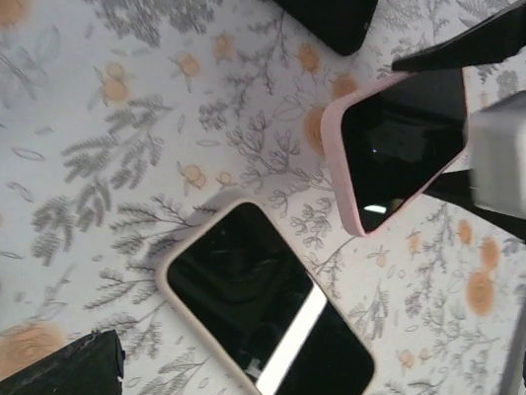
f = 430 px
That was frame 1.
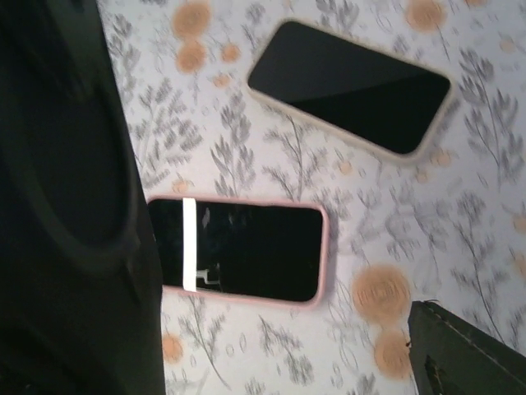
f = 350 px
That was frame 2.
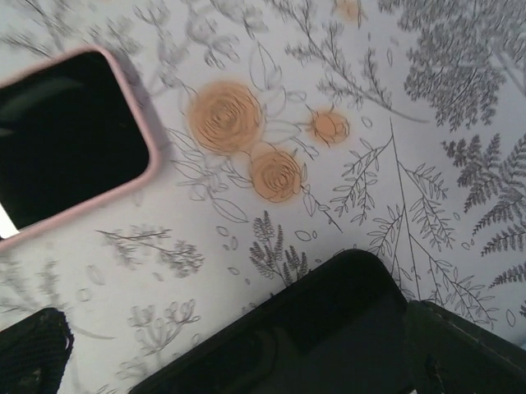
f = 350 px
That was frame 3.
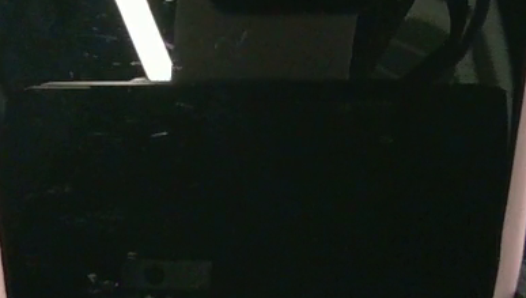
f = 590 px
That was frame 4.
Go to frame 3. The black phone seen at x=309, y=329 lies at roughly 0.180m from the camera.
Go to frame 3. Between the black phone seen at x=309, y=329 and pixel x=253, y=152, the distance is 0.095m.
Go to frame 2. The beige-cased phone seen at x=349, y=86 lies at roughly 0.269m from the camera.
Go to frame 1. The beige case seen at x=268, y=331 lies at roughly 0.247m from the camera.
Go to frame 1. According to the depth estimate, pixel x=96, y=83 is 0.239m from the camera.
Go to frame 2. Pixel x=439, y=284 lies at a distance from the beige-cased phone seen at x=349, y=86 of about 0.157m.
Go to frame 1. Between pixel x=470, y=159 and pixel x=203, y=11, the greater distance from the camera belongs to pixel x=203, y=11.
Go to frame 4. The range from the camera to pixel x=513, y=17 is 0.069m.
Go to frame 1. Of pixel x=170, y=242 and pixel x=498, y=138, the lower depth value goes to pixel x=498, y=138.
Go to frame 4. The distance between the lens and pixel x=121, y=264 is 0.078m.
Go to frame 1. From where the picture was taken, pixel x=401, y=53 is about 0.361m away.
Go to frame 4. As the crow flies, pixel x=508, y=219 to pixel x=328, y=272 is 0.024m.
